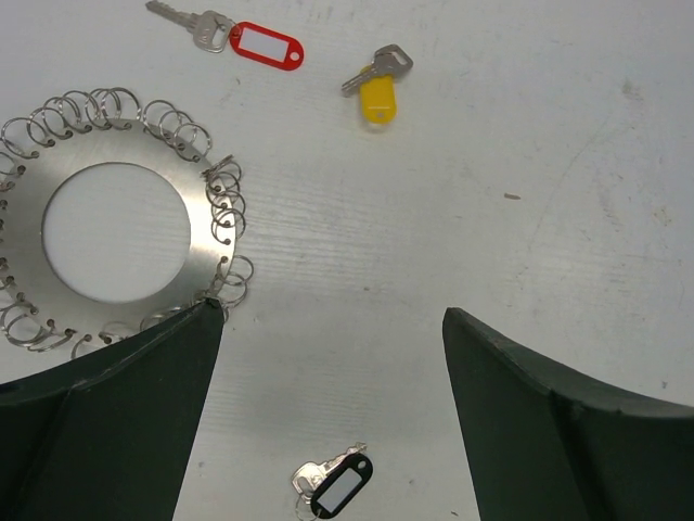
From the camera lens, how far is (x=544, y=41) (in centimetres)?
30.8

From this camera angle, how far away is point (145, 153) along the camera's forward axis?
0.263 m

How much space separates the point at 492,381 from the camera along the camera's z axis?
99 millimetres

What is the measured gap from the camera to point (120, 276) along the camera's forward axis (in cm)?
26.0

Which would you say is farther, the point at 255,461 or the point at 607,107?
the point at 607,107

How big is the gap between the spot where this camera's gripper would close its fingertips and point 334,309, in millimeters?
132

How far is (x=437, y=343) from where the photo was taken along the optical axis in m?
0.291

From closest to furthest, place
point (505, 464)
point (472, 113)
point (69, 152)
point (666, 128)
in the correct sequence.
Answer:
point (505, 464)
point (69, 152)
point (472, 113)
point (666, 128)

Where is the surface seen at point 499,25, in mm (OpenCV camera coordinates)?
(111, -172, 302)

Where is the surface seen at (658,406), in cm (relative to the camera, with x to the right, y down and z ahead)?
(5.4, 2.4, 7.2)

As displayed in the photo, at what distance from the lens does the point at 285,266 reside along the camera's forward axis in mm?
276

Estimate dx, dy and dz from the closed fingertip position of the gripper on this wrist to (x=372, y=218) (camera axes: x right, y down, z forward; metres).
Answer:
(0.024, -0.048, 0.136)

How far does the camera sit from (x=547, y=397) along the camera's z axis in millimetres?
74

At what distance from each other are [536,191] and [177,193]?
0.246 m

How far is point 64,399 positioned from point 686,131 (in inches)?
16.58

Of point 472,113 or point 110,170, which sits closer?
point 110,170

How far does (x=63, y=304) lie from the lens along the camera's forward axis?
254 millimetres

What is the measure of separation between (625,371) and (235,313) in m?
0.285

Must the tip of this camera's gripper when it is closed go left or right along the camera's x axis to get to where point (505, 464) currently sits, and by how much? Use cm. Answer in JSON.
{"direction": "right", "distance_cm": 4.0}

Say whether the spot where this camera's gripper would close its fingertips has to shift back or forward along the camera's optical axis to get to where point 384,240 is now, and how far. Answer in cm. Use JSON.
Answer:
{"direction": "forward", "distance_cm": 13.7}

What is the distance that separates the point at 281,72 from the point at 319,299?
150 mm

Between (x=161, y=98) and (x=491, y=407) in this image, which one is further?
(x=161, y=98)

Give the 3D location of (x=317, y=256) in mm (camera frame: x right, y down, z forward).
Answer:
(-18, -6, 279)

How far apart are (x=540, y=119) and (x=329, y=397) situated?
246 mm

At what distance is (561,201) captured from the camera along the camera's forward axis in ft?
1.009

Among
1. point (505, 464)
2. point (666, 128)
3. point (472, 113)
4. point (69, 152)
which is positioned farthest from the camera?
point (666, 128)

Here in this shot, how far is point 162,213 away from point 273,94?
0.104 m
